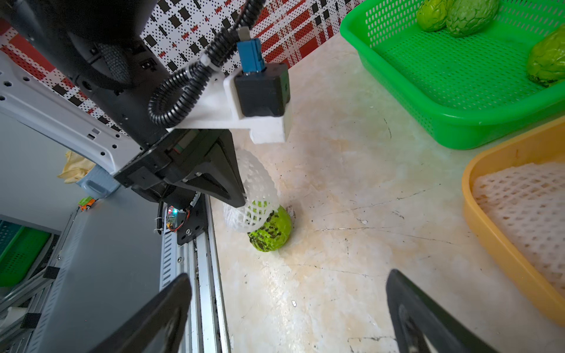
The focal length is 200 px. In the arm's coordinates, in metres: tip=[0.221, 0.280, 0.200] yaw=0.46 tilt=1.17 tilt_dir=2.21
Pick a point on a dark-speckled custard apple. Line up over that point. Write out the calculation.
Dark-speckled custard apple: at (271, 230)
Going straight down, the gripper lands at: (347, 320)
Offset right in the picture ≈ -0.080 m
Offset up in the picture ≈ 0.096 m
Picture right, in the arm's axes = (cos(yaw), sin(yaw)) = (cos(0.46), sin(0.46)) = (0.896, 0.444)
Picture up, in the arm's axes = (-sin(yaw), cos(yaw)) = (-0.444, 0.896)
Move = offset right * picture right + offset up * picture up = -0.080 * (0.896, 0.444) + 0.096 * (-0.444, 0.896) = (-0.114, 0.050) m
Goal = tip + move = (0.221, 0.280) + (-0.114, 0.050) = (0.107, 0.330) m
Distance to move = sqrt((-0.114)^2 + 0.050^2) = 0.124 m
Already lined up (within 0.02 m)? 0.124 >= 0.02, so no
